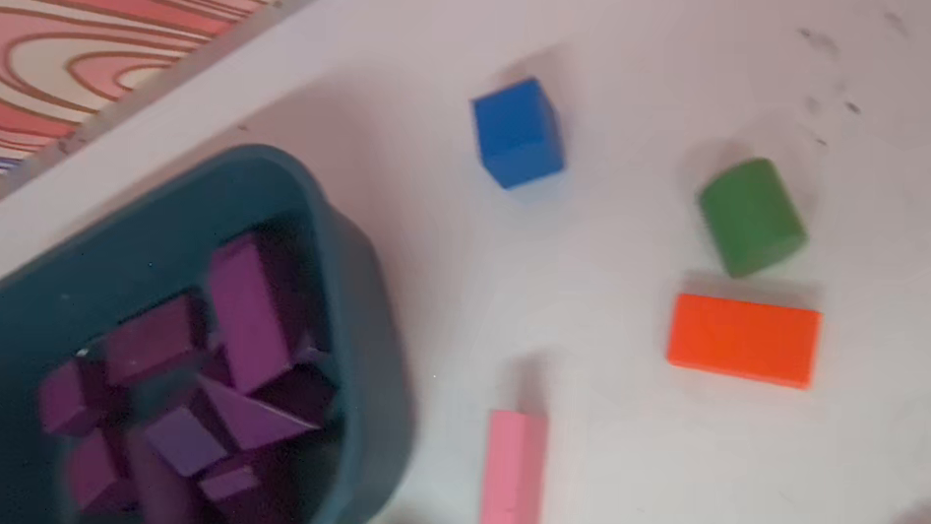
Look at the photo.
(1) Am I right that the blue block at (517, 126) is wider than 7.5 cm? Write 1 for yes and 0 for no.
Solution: 0
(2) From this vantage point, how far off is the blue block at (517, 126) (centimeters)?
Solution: About 28 cm from the camera.
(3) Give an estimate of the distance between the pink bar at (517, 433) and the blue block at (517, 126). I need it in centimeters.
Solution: Estimated: 12 cm.
